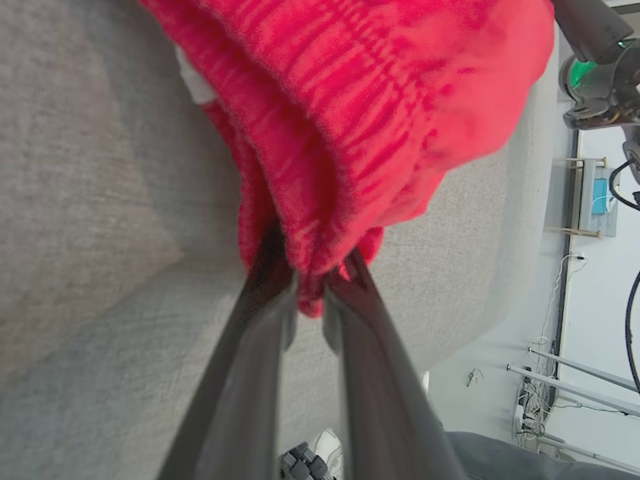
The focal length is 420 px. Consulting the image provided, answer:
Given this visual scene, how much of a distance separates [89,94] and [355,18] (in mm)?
50

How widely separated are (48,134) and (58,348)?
0.041 metres

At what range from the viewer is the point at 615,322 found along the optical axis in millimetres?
2822

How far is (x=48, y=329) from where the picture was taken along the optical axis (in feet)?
0.242

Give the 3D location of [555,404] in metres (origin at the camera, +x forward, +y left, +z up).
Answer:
(2.603, -1.410, -0.982)

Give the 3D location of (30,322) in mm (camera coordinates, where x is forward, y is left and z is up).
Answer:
(71, 52, -15)

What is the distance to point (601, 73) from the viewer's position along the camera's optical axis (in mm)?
241

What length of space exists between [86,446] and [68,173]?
6.2cm

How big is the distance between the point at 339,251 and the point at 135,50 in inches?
2.23

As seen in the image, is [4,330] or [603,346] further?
[603,346]

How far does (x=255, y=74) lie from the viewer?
0.074m

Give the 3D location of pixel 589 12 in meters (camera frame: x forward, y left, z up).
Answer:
(0.232, -0.155, 0.131)

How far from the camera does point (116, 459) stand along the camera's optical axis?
0.098m

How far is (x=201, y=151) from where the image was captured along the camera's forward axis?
0.293 ft

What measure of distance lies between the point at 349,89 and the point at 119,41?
0.140 feet

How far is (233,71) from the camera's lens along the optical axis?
7.3 centimetres

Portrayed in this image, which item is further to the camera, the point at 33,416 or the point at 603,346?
the point at 603,346

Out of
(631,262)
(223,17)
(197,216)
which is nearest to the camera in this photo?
(223,17)

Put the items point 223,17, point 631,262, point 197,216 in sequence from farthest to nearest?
point 631,262
point 197,216
point 223,17

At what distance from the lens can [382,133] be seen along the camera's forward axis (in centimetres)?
8.0

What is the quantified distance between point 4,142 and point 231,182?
0.048 meters

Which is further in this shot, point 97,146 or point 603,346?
point 603,346

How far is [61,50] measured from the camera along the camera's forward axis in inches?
2.42
